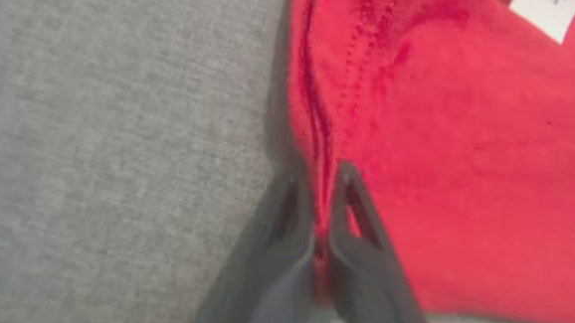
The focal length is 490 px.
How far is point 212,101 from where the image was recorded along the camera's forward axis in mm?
107

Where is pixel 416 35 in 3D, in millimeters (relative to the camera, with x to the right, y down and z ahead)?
(34, -34, 126)

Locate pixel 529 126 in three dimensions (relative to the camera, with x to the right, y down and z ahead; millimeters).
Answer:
(67, -9, 130)

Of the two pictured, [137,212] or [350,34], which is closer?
[137,212]

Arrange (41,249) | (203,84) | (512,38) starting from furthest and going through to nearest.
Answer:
(512,38)
(203,84)
(41,249)

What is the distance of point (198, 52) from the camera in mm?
110

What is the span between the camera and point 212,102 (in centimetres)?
10.7

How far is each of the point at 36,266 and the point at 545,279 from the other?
11.2 cm

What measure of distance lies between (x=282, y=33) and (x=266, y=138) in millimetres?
29

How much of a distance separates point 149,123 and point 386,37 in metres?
0.06

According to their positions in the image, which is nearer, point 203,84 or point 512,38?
point 203,84

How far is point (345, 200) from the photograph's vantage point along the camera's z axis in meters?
0.09

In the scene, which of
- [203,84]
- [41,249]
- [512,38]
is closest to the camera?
[41,249]

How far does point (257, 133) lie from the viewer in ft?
0.36

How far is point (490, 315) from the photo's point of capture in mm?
116

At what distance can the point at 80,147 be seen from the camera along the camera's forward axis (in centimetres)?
9.4

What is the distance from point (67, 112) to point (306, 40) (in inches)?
2.10

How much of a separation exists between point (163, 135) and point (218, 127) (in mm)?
11

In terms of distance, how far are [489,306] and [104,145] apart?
9.1 centimetres

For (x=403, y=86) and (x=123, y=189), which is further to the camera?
(x=403, y=86)

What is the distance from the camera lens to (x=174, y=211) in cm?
9.7

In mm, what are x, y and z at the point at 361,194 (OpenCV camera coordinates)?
(13, 6, 90)

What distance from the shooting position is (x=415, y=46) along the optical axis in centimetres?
12.5
